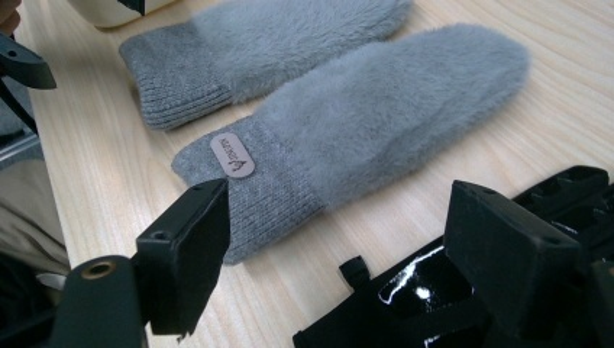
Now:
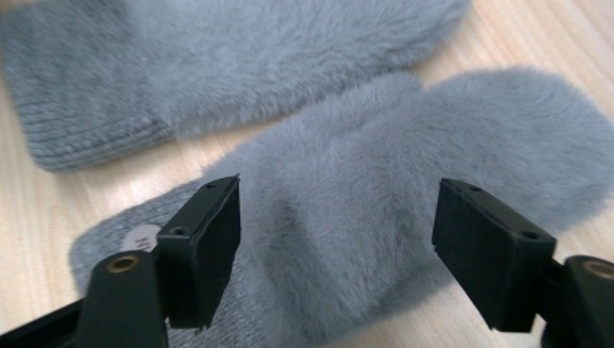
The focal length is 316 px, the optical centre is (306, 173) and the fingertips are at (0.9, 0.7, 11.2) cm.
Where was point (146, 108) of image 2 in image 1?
[214, 79]
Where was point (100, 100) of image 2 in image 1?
[186, 77]
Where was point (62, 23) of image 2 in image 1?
[161, 40]
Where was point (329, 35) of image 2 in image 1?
[327, 24]
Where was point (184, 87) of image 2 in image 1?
[238, 63]
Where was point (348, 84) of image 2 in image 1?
[343, 52]
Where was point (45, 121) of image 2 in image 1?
[154, 88]
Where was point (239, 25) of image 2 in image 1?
[270, 25]
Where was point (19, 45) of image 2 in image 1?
[138, 51]
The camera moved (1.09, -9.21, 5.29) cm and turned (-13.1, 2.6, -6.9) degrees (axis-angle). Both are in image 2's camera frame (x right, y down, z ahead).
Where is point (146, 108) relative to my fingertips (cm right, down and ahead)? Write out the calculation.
Same point in image 1: (214, 79)
Lens distortion: small
Corrected for the turn = (214, 79) rotated by (13.1, -2.6, 6.9) degrees = (205, -22)
Shift in y = -22 - 108 = -130 px
Pixels from centre = -22 - 173 = -195 px
Depth = (focal length * move down - pixels from centre * move ahead) / shift = (316 * (-9.21) - (-195) * 5.29) / (-130) = (-2910.36 - (-1031.55)) / (-130) = -1878.81 / (-130) = 14.5 cm
Right of the camera = (x - centre x) * depth / focal length = (146 - 306) * 14.5 / 316 = -7.3 cm
Down from the camera = (y - centre y) * depth / focal length = (108 - 173) * 14.5 / 316 = -3.0 cm
Offset = (right, down, depth) - fingertips = (-7.3, -3.0, 14.5) - (0.9, 0.7, 11.2) = (-8.2, -3.7, 3.3) cm
If I closed now, would that point be between the fingertips? no
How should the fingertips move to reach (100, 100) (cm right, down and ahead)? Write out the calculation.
Same point in image 1: (186, 77)
Lens distortion: small
Corrected for the turn = (186, 77) rotated by (13.1, -2.6, 6.9) degrees = (174, -29)
Shift in y = -29 - 100 = -129 px
Pixels from centre = -29 - 173 = -202 px
Depth = (focal length * move down - pixels from centre * move ahead) / shift = (316 * (-9.21) - (-202) * 5.29) / (-129) = (-2910.36 - (-1068.58)) / (-129) = -1841.78 / (-129) = 14.3 cm
Right of the camera = (x - centre x) * depth / focal length = (100 - 306) * 14.3 / 316 = -9.3 cm
Down from the camera = (y - centre y) * depth / focal length = (100 - 173) * 14.3 / 316 = -3.3 cm
Offset = (right, down, depth) - fingertips = (-9.3, -3.3, 14.3) - (0.9, 0.7, 11.2) = (-10.2, -4.0, 3.1) cm
If I closed now, would that point be between the fingertips? no
